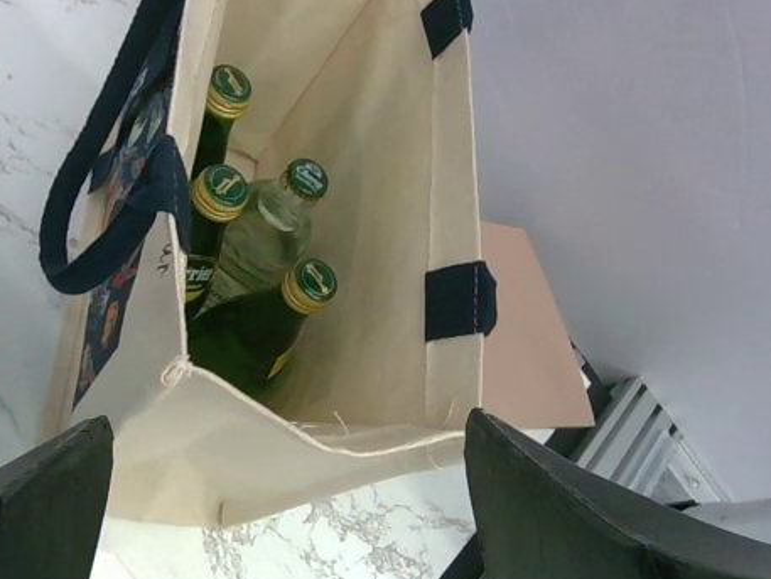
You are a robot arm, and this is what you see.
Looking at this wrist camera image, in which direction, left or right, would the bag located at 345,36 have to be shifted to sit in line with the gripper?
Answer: left
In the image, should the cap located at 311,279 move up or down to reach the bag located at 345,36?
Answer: up
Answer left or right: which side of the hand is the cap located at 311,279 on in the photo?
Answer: right
